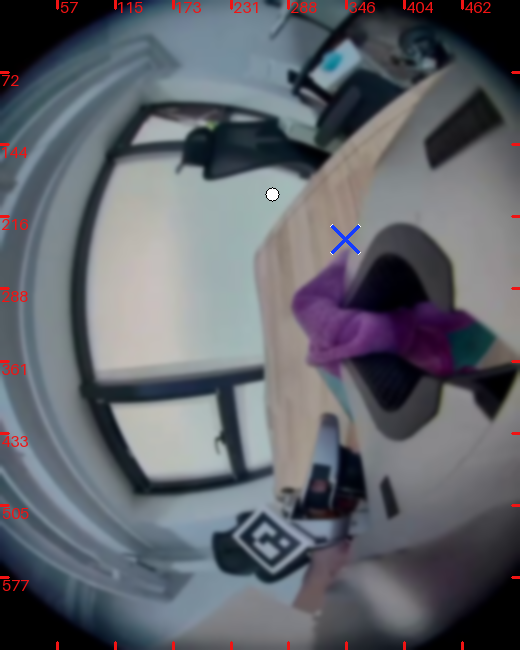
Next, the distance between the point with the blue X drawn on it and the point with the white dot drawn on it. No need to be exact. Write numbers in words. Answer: One hundred eighteen centimetres
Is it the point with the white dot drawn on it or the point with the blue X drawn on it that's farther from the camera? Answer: The point with the white dot drawn on it
